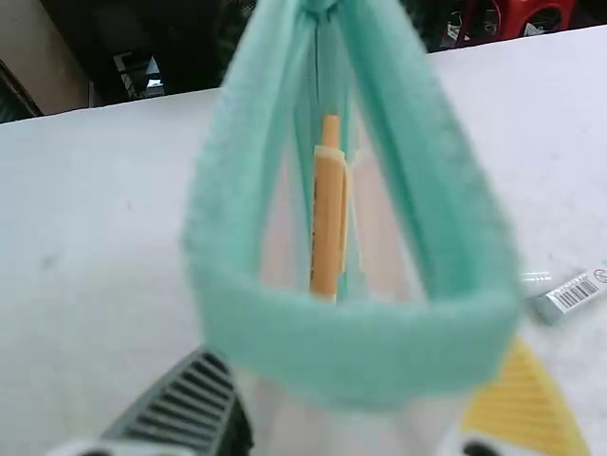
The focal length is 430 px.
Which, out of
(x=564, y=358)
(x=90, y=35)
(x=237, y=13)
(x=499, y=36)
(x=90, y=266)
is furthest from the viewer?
(x=499, y=36)

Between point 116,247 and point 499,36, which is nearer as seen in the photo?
point 116,247

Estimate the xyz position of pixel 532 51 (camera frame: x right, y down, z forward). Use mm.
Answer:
(265, -202, 495)

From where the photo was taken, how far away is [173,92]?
64.4 centimetres

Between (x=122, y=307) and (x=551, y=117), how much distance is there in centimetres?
40.7

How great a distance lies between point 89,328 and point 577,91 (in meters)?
0.488

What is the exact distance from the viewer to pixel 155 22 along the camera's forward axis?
1.789 ft

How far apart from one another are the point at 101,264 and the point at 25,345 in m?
0.071

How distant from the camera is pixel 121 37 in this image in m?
1.244

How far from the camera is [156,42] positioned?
0.575m

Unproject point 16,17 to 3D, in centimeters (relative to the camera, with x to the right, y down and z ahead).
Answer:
(-61.9, -45.3, 91.8)

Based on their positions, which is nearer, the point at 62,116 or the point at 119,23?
the point at 62,116

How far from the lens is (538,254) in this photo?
0.298 metres

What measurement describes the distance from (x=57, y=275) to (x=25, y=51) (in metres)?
0.840

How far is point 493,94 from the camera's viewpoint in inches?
17.25

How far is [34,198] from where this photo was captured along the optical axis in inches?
14.71

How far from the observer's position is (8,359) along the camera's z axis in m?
0.270

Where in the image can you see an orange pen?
[326,219]
